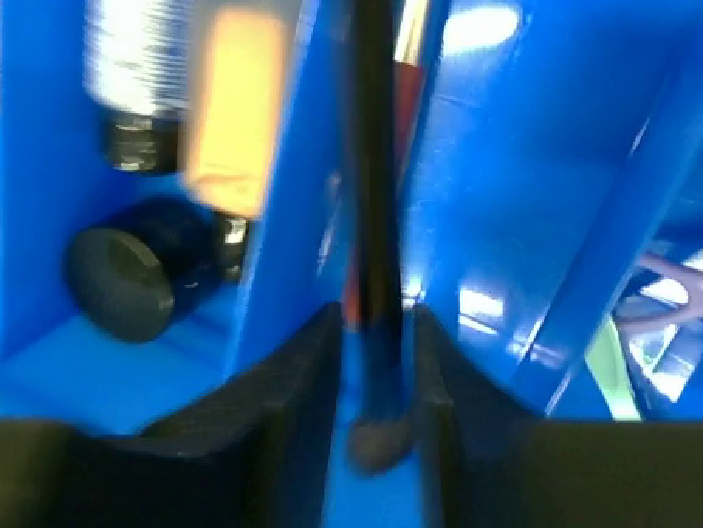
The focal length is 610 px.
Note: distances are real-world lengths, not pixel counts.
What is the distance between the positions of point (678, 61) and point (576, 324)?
74 mm

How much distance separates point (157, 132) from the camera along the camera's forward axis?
186mm

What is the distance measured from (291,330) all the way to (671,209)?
0.12 meters

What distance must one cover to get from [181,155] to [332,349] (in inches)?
3.55

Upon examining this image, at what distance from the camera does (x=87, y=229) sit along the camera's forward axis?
0.684 feet

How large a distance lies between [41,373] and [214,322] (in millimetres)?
62

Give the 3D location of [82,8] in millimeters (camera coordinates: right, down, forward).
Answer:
(-76, -73, 175)

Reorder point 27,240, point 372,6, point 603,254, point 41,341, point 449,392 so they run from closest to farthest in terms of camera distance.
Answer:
point 449,392, point 372,6, point 603,254, point 27,240, point 41,341

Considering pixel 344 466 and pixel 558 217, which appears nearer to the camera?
pixel 558 217

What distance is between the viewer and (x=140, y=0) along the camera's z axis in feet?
0.54

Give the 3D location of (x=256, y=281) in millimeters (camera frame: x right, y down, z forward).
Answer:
(-25, 4, 164)

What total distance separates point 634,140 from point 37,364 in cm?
20.5

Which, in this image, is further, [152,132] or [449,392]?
[152,132]

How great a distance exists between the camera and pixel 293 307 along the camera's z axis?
203mm

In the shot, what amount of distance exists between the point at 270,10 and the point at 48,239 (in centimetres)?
10.9

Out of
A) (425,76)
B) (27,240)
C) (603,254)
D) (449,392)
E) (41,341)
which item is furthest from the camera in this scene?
(41,341)

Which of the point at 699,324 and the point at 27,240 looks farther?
the point at 27,240

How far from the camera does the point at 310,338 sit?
0.428 feet

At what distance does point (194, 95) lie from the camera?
173 mm

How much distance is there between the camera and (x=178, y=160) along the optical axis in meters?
0.19

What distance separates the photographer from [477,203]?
0.19 metres

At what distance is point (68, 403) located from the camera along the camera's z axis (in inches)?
8.12

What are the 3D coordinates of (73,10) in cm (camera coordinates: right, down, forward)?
(-7.8, -7.1, 17.2)
